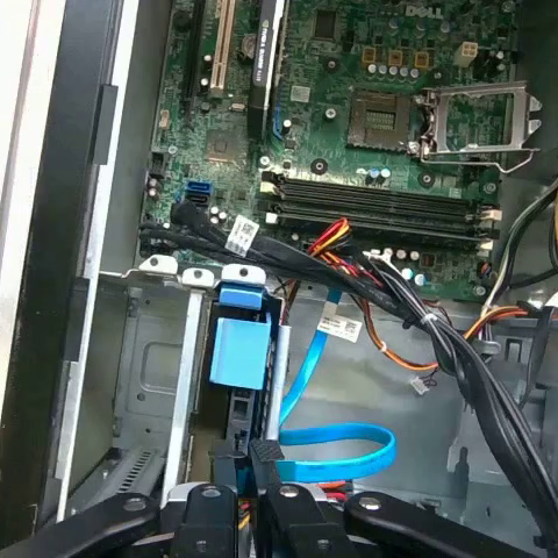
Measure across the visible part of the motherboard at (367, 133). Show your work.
Real size: about 24.8 cm
Edge pixels: (159, 103), (521, 156)
Size in pixels = sqrt((521 - 159)^2 + (156 - 103)^2) = 366 px
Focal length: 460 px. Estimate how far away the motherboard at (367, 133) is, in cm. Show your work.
Distance = focal length * real size / size in pixels = 460 * 24.8 / 366 = 31.2 cm
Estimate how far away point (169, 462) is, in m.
0.18
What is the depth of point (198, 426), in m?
0.19
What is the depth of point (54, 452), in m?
0.17
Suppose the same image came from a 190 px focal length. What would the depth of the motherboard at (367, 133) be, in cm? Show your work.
Distance = focal length * real size / size in pixels = 190 * 24.8 / 366 = 12.9 cm
